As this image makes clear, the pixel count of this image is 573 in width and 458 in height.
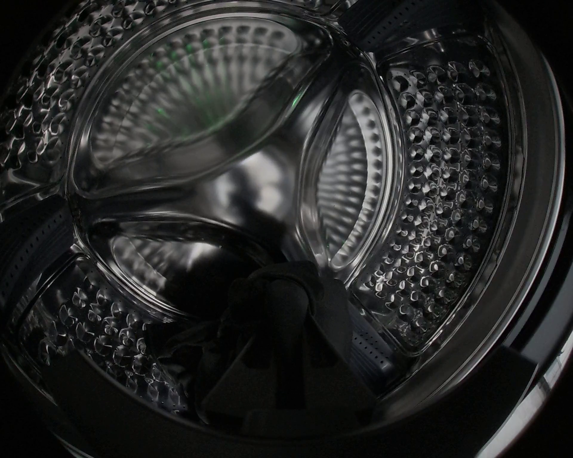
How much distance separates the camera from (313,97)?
0.136 m

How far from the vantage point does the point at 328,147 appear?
16.3 centimetres

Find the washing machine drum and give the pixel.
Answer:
(453, 178)

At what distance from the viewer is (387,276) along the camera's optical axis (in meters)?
0.241

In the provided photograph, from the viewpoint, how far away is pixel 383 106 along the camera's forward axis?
0.602ft

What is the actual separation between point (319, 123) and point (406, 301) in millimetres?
284

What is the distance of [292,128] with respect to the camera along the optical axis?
14.0 cm

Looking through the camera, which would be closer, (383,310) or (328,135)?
(328,135)

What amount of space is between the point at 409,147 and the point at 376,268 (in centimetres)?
22.5

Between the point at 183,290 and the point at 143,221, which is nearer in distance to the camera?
the point at 143,221

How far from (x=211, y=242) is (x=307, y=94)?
20.0cm

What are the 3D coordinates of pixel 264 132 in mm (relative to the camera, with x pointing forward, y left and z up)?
(132, 20, 91)

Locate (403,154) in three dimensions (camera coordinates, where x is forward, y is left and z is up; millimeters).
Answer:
(210, -201, 126)

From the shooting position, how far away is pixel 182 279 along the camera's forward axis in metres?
0.186

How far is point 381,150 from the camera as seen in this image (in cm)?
24.2

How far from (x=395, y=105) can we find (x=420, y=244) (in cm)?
22.8

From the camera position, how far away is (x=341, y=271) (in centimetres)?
28.7

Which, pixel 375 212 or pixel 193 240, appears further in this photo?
pixel 375 212
